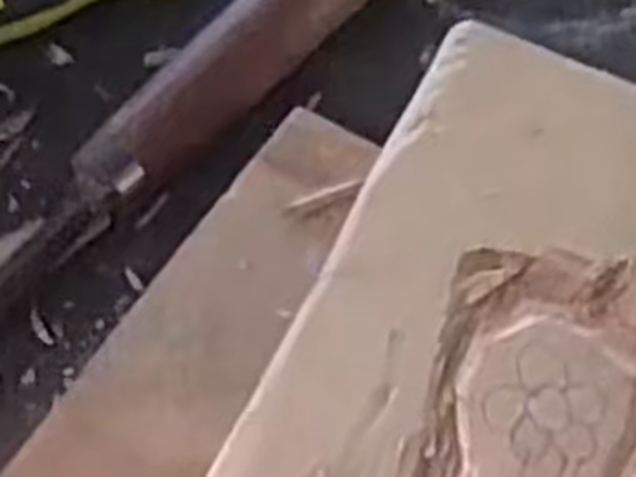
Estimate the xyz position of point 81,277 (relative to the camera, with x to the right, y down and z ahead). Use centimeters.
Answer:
(-7.5, 1.2, 37.5)

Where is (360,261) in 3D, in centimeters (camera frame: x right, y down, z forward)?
(1.1, 0.6, 32.7)

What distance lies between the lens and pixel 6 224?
0.39m

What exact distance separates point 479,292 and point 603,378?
0.04m

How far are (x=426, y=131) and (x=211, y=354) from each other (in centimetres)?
9.0

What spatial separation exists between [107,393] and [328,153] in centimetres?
10.5

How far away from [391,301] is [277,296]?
42 millimetres

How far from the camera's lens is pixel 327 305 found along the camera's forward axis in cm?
32.0

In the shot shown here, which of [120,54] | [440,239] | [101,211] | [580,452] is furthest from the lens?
[120,54]

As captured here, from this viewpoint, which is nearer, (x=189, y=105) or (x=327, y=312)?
(x=327, y=312)

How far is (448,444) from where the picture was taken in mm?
304

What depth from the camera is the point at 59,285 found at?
0.37 meters

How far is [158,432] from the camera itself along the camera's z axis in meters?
0.33

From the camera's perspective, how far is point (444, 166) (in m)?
0.34

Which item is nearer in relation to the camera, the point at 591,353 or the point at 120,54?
the point at 591,353

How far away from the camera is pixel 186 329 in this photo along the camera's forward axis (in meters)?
0.34

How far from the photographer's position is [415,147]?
0.35 m

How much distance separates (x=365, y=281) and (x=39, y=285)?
0.362ft

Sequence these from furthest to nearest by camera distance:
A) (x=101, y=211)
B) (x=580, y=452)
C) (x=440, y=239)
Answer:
(x=101, y=211)
(x=440, y=239)
(x=580, y=452)

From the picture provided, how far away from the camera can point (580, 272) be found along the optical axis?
328mm

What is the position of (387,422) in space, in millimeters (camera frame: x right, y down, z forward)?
(18, 47, 304)

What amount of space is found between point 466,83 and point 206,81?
3.37 inches

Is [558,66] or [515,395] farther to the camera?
[558,66]
